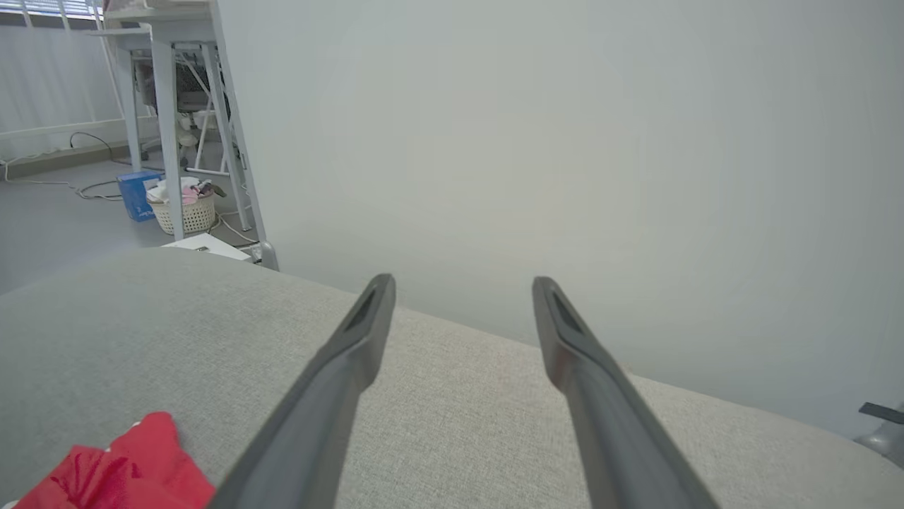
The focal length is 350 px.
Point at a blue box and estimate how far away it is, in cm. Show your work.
Pixel: (136, 182)
Edge pixels: (137, 172), (148, 218)
Span in the image = √((148 - 137)² + (218 - 172)²) = 47 px
Real span ≈ 21.7 cm
Distance = focal length · real span / span in the image = 350 · 21.7 / 47 = 161.6 cm
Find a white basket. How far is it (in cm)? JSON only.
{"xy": [199, 216], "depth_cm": 145.8}
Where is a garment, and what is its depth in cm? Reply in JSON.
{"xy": [139, 476], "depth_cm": 22.5}
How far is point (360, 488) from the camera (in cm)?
24.4
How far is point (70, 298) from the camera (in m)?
0.434
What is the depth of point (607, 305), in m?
0.533
